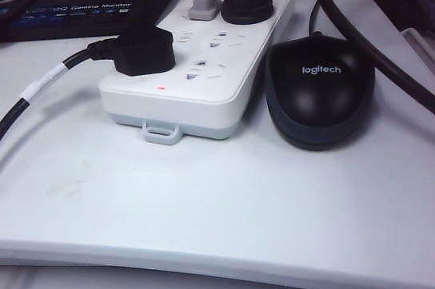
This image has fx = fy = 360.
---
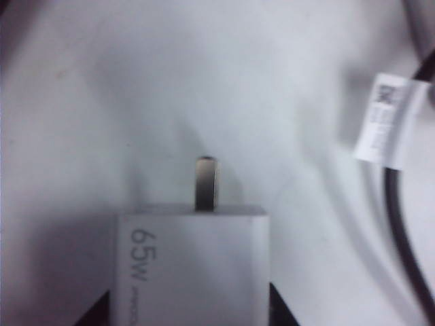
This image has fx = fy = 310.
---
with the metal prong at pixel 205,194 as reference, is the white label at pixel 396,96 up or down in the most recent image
up
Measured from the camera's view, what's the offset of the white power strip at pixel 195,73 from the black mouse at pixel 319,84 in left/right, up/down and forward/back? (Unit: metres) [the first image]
0.064 m left; 0.014 m up; 0.029 m forward
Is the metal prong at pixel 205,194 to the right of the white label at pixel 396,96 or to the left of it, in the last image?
left
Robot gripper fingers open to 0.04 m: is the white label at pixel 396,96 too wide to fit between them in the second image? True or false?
false
